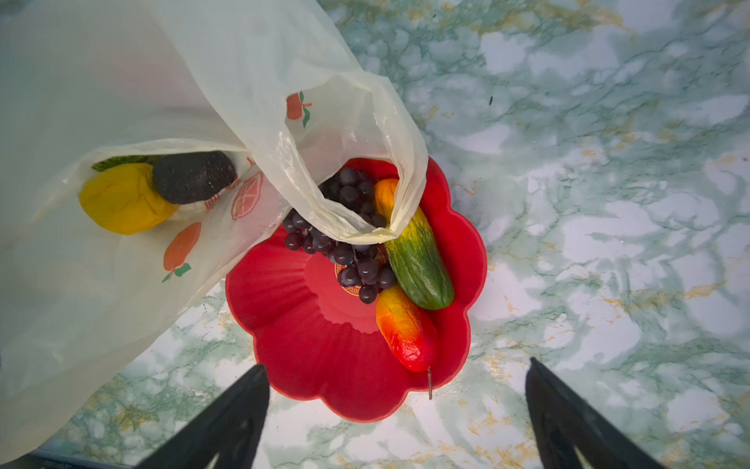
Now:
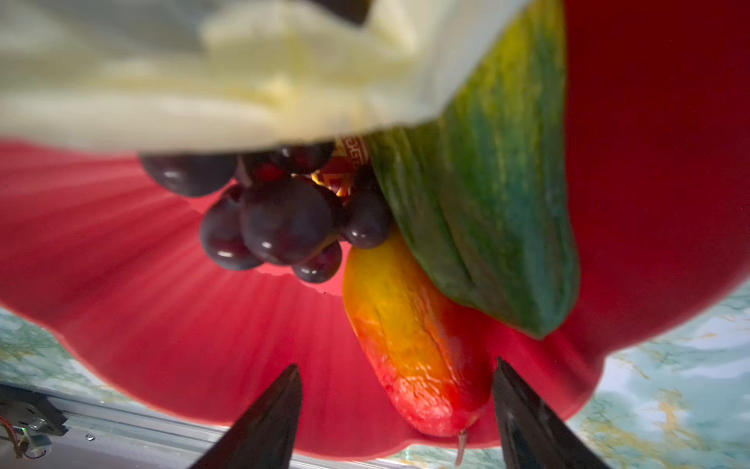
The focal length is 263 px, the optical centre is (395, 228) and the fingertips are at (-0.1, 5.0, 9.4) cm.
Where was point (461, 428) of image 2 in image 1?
[428, 366]
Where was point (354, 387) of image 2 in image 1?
[378, 372]
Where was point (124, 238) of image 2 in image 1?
[285, 301]
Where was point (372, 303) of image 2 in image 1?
[388, 307]
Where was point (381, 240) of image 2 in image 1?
[390, 284]
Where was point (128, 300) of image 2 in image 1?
[281, 328]
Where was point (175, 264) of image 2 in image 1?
[300, 314]
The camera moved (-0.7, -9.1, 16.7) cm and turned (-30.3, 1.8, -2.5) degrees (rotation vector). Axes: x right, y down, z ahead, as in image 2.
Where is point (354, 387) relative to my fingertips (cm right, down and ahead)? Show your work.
In image 1: (378, 372)
Lens distortion: small
With the camera's turn undone = (378, 372) rotated by (30.3, -1.8, 2.5) degrees = (369, 220)
Shift in y = 220 - 387 = -167 px
Pixels from centre = 220 - 228 = -8 px
Depth = (focal length · move down - pixels from centre · move ahead) / shift = (263 · (-9.1) - (-8) · 16.7) / (-167) = (-2393.3 - (-133.6)) / (-167) = -2259.7 / (-167) = 13.5 cm
Right of the camera ≈ -2.1 cm
Down from the camera ≈ 7.7 cm
Offset = (right, down, depth) - fingertips = (-2.1, 7.7, 13.5) - (-0.1, 5.0, 9.4) = (-2.0, 2.7, 4.1) cm
Between the fingers? no
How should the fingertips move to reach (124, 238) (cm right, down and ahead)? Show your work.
In image 1: (285, 301)
Lens distortion: small
With the camera's turn undone = (285, 301) rotated by (30.3, -1.8, 2.5) degrees = (275, 153)
Shift in x = 275 - 124 = 151 px
Pixels from centre = 275 - 395 = -120 px
Depth = (focal length · move right - pixels from centre · move ahead) / shift = (263 · (-0.7) - (-120) · 16.7) / 151 = (-184.1 - (-2004)) / 151 = 1819.9 / 151 = 12.1 cm
Right of the camera = (x - centre x) · depth / focal length = (124 - 395) · 12.1 / 263 = -12.5 cm
Down from the camera = (y - centre y) · depth / focal length = (238 - 228) · 12.1 / 263 = 0.5 cm
Offset = (right, down, depth) - fingertips = (-12.5, 0.5, 12.1) - (-0.1, 5.0, 9.4) = (-12.4, -4.5, 2.7) cm
Between the fingers? no
